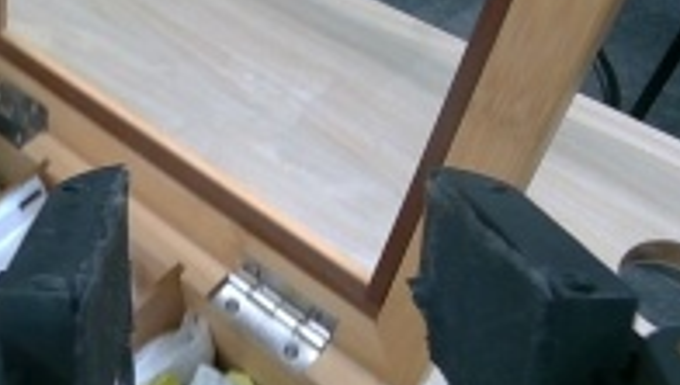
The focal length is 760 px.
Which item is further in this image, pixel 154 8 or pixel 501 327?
pixel 154 8

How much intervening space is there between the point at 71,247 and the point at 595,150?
1.192 feet

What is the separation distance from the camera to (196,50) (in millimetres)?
235

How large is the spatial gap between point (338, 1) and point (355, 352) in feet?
0.331

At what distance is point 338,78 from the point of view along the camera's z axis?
21.0cm

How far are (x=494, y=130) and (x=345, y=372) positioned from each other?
0.087 metres

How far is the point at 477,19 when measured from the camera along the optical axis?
0.172 meters

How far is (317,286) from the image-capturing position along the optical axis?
0.748 feet

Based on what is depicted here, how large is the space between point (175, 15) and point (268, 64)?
3.8cm

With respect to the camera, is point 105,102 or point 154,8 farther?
point 105,102

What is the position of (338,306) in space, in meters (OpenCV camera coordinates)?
(-0.001, 0.034, 0.226)

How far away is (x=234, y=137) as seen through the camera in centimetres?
24.0

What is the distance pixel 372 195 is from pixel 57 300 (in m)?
0.161

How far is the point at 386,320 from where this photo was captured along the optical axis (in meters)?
0.217

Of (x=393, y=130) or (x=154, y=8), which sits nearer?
(x=393, y=130)

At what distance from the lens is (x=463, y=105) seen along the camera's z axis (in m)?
0.181

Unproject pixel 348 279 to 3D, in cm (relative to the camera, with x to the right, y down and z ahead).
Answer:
(0.2, 2.5, 22.5)

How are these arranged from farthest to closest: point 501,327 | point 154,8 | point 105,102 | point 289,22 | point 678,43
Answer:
point 678,43
point 105,102
point 154,8
point 289,22
point 501,327

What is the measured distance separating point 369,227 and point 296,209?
2.7cm

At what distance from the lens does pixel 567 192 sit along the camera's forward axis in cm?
37.7

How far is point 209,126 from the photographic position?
24.4cm

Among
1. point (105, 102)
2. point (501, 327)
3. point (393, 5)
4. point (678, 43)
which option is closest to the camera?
point (501, 327)

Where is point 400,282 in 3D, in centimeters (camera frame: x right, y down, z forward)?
(1.5, 2.4, 20.9)
